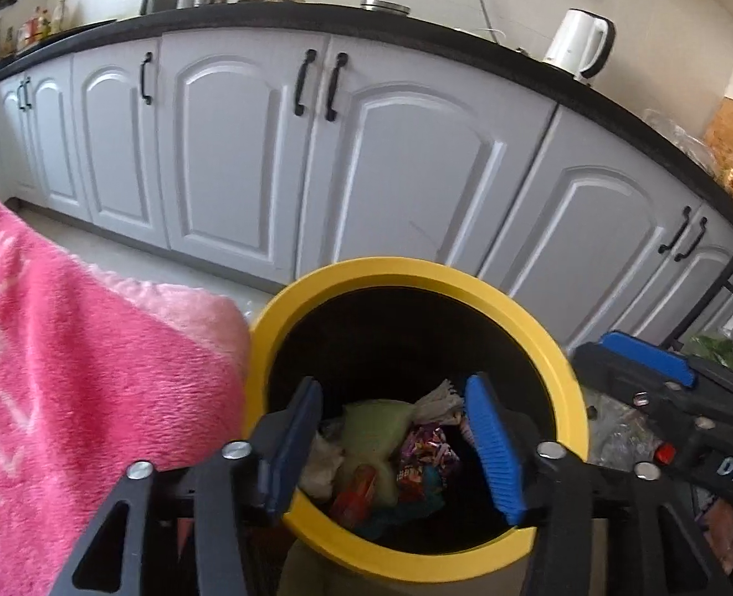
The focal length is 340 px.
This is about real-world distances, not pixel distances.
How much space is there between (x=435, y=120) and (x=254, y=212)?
434 mm

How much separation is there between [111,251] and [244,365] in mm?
1104

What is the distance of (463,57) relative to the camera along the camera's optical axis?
16.42 inches

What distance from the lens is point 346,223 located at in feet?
2.266

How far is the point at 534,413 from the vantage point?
274 mm

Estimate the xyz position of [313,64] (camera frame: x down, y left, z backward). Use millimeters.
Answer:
(-400, 97, -483)

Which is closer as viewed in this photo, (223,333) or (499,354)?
(223,333)

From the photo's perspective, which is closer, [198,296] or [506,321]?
[198,296]

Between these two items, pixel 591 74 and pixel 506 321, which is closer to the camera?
pixel 506 321

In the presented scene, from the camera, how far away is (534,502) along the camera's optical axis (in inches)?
2.31

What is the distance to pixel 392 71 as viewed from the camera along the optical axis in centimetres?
46.8

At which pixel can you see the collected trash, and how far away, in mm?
(390,451), 350 mm

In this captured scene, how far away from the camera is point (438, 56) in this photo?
0.433m

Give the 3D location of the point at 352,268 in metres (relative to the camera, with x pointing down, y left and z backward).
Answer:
(-0.027, 0.012, -0.304)

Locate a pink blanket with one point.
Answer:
(58,351)

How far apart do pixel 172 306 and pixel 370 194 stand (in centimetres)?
51.7

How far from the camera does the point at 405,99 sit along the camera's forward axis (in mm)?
498

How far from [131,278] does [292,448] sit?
18.8 centimetres

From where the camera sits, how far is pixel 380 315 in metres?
0.336

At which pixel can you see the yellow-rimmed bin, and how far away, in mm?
[418,284], 323 mm
